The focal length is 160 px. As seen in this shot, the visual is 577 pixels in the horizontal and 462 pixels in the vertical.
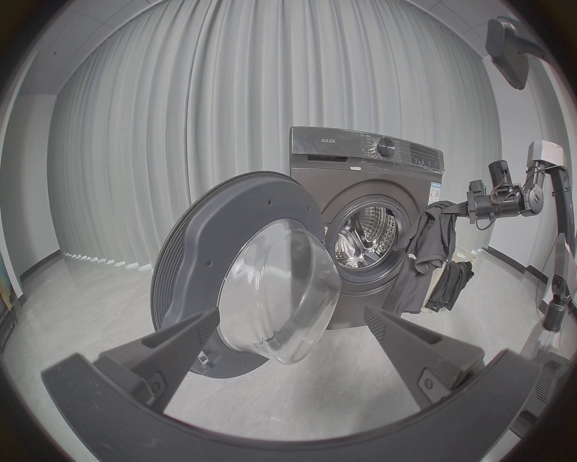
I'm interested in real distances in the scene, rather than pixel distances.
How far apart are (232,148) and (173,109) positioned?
0.53 m

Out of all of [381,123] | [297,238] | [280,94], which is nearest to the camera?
[297,238]

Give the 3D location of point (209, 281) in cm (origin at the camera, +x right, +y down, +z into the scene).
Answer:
(-10.1, 6.5, 18.3)

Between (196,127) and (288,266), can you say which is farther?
(196,127)

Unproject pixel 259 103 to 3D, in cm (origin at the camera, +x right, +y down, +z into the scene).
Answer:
(-17.7, -79.6, 80.3)

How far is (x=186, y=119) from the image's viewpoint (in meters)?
0.75

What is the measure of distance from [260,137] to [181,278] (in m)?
0.97

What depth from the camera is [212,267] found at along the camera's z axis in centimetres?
18.4

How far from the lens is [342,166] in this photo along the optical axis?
0.43 m

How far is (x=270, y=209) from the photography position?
254mm

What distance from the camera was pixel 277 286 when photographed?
0.750ft

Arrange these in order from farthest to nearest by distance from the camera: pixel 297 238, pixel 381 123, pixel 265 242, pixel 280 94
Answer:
1. pixel 381 123
2. pixel 280 94
3. pixel 297 238
4. pixel 265 242

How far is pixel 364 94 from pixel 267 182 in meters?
1.11

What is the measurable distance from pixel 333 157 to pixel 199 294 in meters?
0.46

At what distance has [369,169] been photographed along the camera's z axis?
433 mm

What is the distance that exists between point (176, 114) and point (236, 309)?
1219 mm

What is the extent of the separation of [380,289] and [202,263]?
2.241 feet

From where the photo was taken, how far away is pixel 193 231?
16.9 centimetres

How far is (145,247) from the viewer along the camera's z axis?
1046 mm

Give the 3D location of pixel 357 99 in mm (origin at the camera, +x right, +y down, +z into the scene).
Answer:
(460, -876, 792)

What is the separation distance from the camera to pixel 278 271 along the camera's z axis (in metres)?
0.23

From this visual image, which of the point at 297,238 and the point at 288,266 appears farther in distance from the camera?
the point at 297,238
